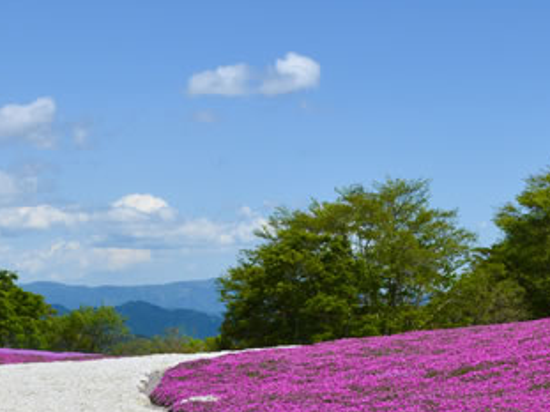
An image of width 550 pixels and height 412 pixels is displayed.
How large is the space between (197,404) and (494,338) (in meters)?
9.37

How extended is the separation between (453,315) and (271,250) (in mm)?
16535

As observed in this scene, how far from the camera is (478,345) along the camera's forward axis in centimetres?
2193

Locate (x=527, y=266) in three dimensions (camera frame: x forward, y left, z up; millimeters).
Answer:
(52523, -16822, -4022)

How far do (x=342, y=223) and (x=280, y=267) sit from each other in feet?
22.6

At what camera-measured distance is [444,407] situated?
570 inches

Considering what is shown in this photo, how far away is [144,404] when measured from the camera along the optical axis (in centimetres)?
2004

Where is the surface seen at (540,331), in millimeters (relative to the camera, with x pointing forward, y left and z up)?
(23284, -7851, -3723)

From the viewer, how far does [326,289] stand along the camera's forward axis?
5588 cm

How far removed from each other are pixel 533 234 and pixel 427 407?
138ft

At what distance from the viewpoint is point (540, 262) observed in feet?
168

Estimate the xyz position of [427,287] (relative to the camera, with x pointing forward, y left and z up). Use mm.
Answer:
(56756, -10839, -5790)

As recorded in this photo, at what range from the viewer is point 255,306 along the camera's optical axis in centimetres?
5842

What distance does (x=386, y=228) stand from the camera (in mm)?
59740

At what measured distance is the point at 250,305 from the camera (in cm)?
5832

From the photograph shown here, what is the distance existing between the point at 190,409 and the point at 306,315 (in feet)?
127

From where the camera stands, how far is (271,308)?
5811 cm

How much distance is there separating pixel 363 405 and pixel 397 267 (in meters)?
42.4
